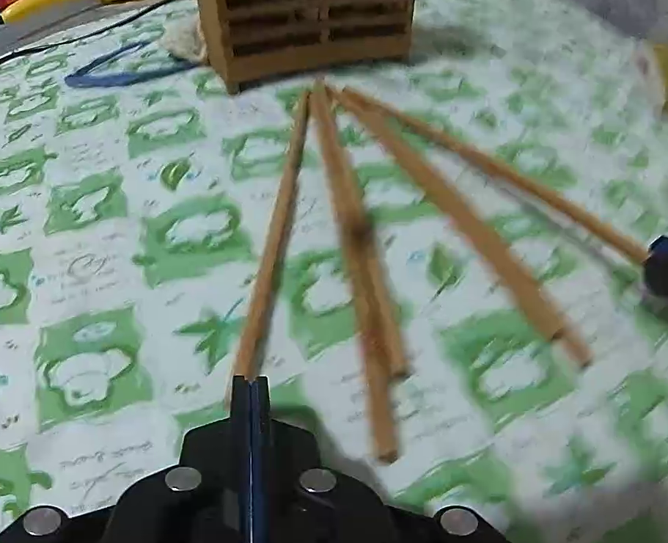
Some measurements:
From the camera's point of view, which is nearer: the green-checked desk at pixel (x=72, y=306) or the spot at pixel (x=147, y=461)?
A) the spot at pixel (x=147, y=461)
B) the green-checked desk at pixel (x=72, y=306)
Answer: A
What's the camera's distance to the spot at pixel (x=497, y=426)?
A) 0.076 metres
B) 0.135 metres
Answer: B
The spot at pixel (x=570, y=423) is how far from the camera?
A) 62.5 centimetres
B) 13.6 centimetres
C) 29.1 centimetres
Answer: B
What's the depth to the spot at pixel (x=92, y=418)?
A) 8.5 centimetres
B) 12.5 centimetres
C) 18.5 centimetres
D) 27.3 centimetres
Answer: B
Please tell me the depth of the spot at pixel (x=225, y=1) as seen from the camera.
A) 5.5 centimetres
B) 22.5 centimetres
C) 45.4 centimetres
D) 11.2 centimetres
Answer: B
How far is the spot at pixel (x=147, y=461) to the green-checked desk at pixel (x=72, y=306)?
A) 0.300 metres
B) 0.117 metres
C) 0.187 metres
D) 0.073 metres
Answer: D
